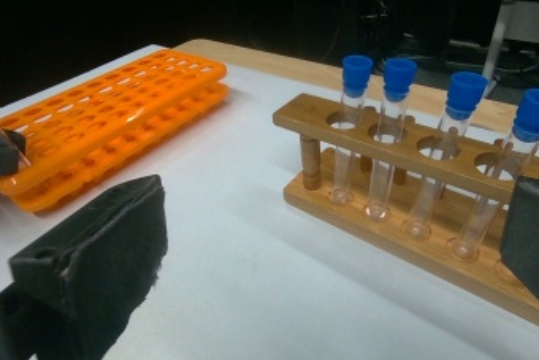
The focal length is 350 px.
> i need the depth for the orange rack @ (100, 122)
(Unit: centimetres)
32.3 cm
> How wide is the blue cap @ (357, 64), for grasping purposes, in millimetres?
14 mm
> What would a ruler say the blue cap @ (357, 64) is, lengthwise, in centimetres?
2.3 cm
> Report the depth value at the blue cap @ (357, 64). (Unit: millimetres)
194 mm
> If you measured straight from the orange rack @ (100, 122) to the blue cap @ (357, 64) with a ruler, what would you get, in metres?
0.255 m
